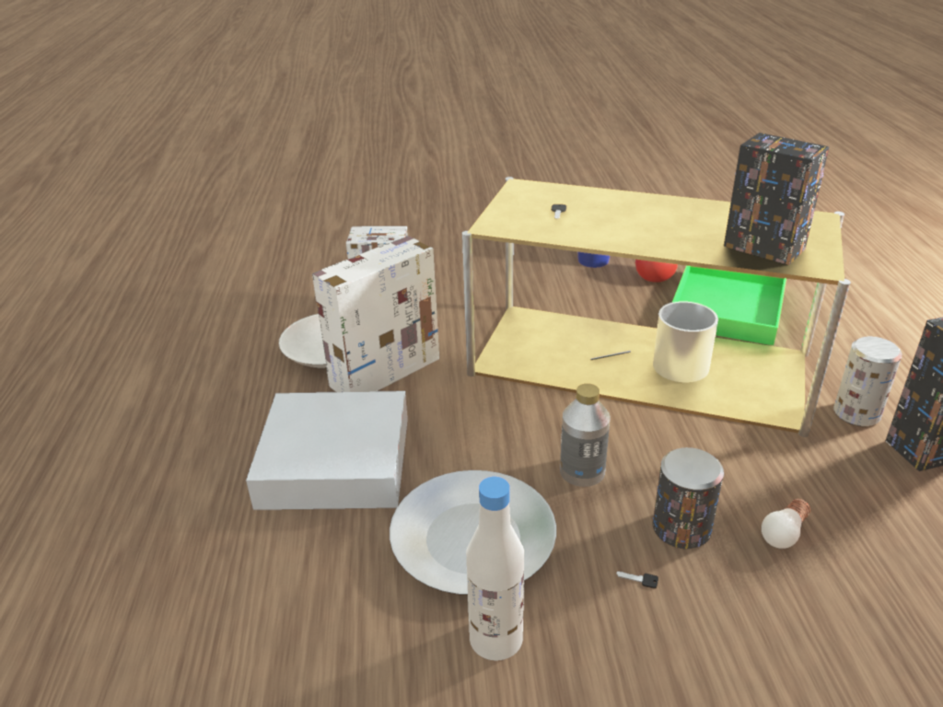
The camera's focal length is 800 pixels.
Prompt: Find the distance between the box @ (774, 196) and the camera. No need to be exact. Answer in a sentence.
Response: I'd say 105 centimeters.

Prompt: Distance from camera: which is greater, the tray @ (736, 301) or the bulb @ (785, 524)? Answer in a sentence.
Response: It's the tray.

Prompt: Checking: how far is pixel (460, 399) from my camera right now? No need to be exact. Tell me briefly.
Response: About 127 centimeters from the camera.

Prompt: The bottle @ (585, 438) is how far from the camera? No need to be exact. Answer in a sentence.
Response: That's 106 centimeters.

Prompt: What's the z-distance of pixel (473, 529) from the camera? No need to be exact. Tell me briefly.
Response: Maybe 104 centimeters.

Prompt: Say how much deeper pixel (762, 50) sits than pixel (633, 497). No need to be exact. Tell me briefly.
Response: 191 centimeters farther.

Prompt: What's the depth to pixel (143, 77)? No need to be exact. Answer in a sentence.
Response: Its depth is about 289 centimeters.

